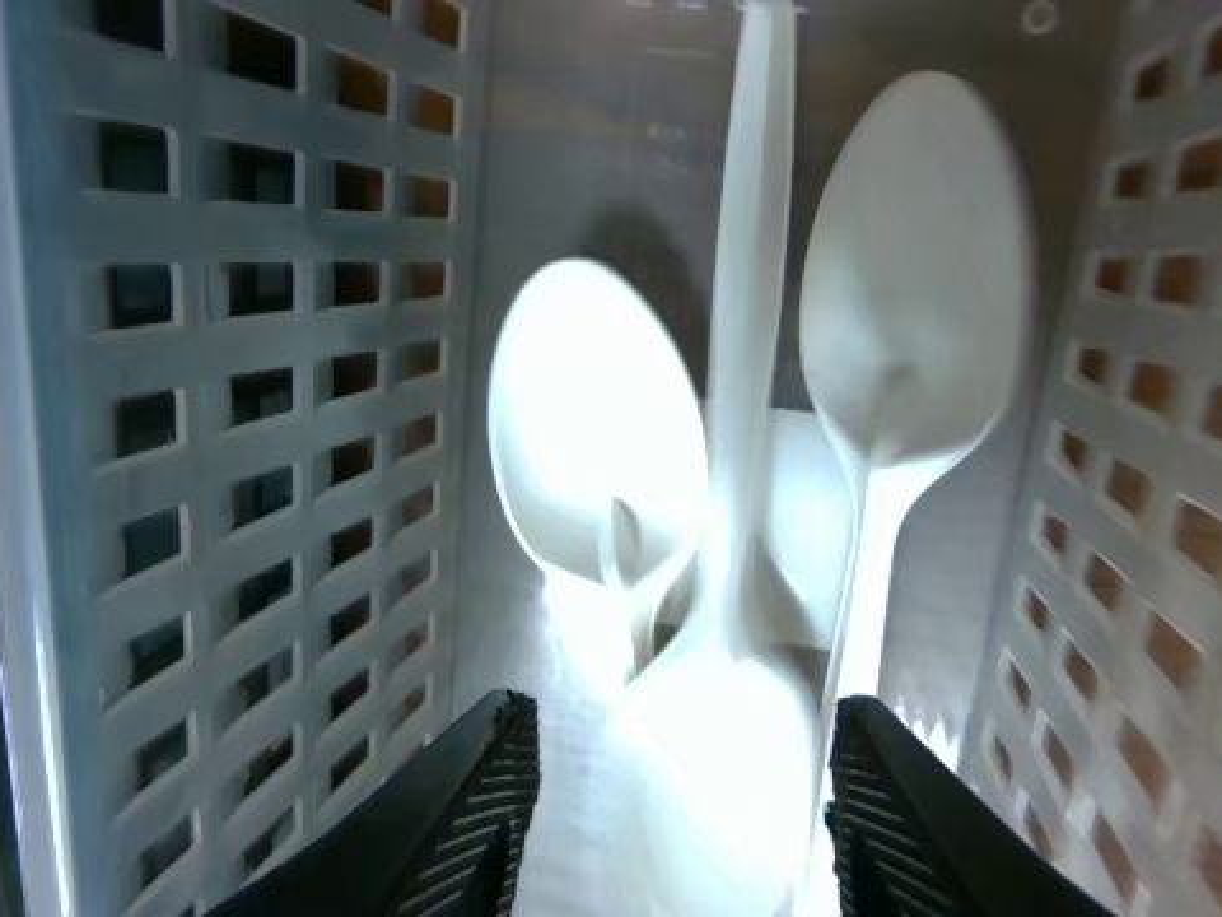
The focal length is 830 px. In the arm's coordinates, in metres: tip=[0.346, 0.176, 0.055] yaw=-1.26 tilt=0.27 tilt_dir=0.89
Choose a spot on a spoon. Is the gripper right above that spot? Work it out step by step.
Spoon: at (917, 281)
Going straight down, the gripper lands at: (728, 588)
Offset right in the image ≈ 0.030 m
Offset up in the image ≈ 0.054 m
Image right, in the arm's axes = (cos(yaw), sin(yaw)) = (cos(-1.26), sin(-1.26)) = (0.306, -0.952)
Image up, in the arm's axes = (-sin(yaw), cos(yaw)) = (0.952, 0.306)
Move = offset right × image right + offset up × image up = 0.030 × (0.306, -0.952) + 0.054 × (0.952, 0.306) = (0.061, -0.012) m
Goal = tip + move = (0.346, 0.176) + (0.061, -0.012) = (0.407, 0.164) m
Length of the move = √(0.061² + (-0.012)²) = 0.062 m
Lined up (within 0.02 m)? 0.062 ≥ 0.02, so no
